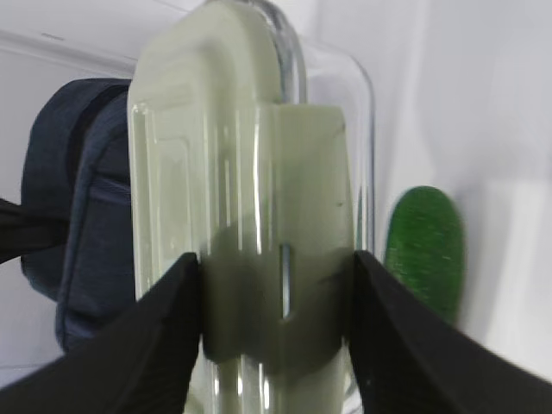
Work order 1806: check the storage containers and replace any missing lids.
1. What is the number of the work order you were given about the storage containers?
The work order number is 1806.
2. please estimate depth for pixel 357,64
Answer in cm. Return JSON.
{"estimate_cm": 35.8}
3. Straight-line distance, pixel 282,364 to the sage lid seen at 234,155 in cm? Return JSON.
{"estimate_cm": 4.9}
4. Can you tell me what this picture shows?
A pale green lid or panel with rounded corners is close to the camera between two dark gripper fingers, with a clear-edged container, a shiny green object and something black on a white surface around it.
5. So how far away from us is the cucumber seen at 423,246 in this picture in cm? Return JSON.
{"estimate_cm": 23.5}
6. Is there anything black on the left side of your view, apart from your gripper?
Yes, there is.
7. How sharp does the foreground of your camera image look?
The gripper fingers closest to the camera look soft and out of focus.
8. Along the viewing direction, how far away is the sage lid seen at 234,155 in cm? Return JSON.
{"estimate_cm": 9.9}
